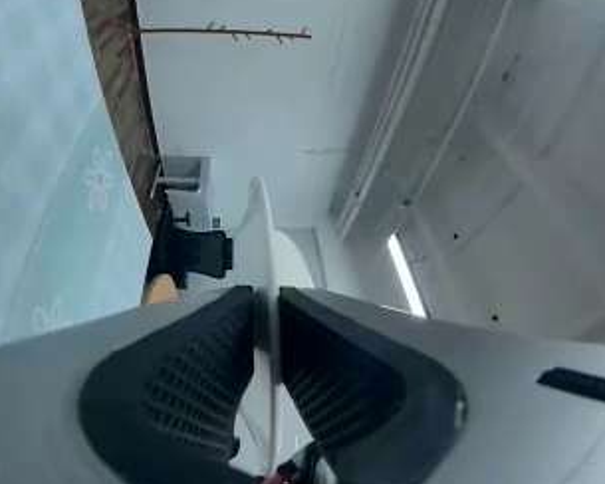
[request] Would you say pixel x=270, y=2 lies more than 4 meters from where the camera is?
[reply] no
[request] Looking at this photo, what's the depth of pixel x=227, y=219? Round it. Use a full sentence.
[reply] The distance between the lens and pixel x=227, y=219 is 4.4 meters.
[request] From this vantage point, how far off is pixel x=219, y=129? Round it. Use a full sentence.
[reply] Pixel x=219, y=129 appears at a camera distance of 3.0 meters.
[request] What depth would a depth sensor at the camera report for pixel x=159, y=241? Round it. Use a full sentence.
[reply] In this image, the depth of pixel x=159, y=241 is roughly 2.6 meters.
[request] Which sits further from the lens, pixel x=445, y=246 or pixel x=161, y=70? Use a full sentence.
[reply] For pixel x=161, y=70 versus pixel x=445, y=246, the deeper object is pixel x=445, y=246.
[request] In this photo, does pixel x=153, y=68 lie less than 1 meter from the point the shot was taken from?
[reply] no
